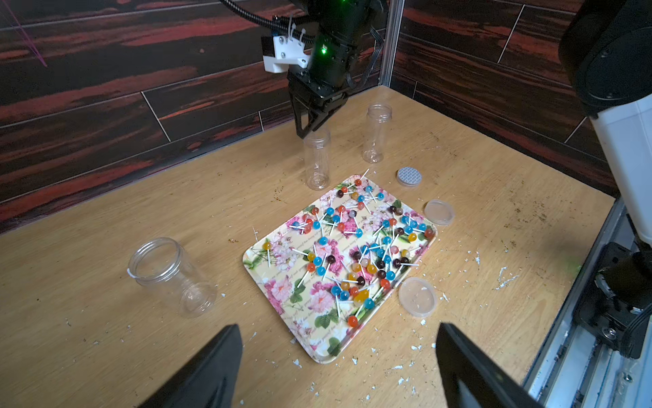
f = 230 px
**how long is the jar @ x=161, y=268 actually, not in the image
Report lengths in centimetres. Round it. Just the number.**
12

